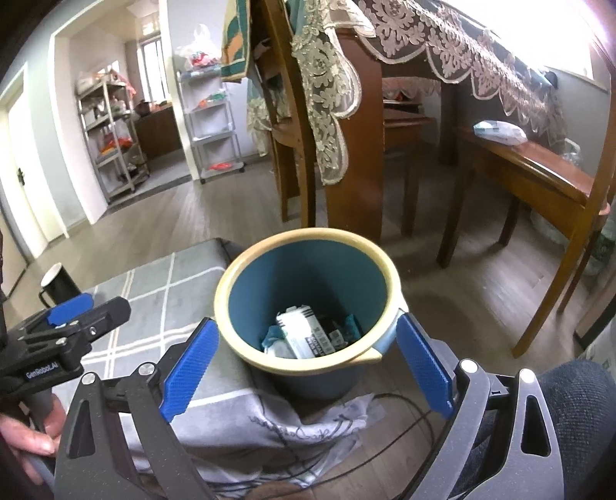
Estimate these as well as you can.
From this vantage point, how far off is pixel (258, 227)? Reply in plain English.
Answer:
In this image, the depth of pixel (258, 227) is roughly 96 cm.
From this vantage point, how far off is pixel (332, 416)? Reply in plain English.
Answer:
In this image, the depth of pixel (332, 416) is roughly 35 cm.
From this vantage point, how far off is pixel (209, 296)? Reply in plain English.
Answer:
In this image, the depth of pixel (209, 296) is roughly 36 cm.
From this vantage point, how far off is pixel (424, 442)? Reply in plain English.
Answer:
In this image, the depth of pixel (424, 442) is roughly 31 cm.
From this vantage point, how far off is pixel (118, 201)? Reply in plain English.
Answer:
In this image, the depth of pixel (118, 201) is roughly 174 cm.
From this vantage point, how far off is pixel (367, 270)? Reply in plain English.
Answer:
In this image, the depth of pixel (367, 270) is roughly 37 cm.
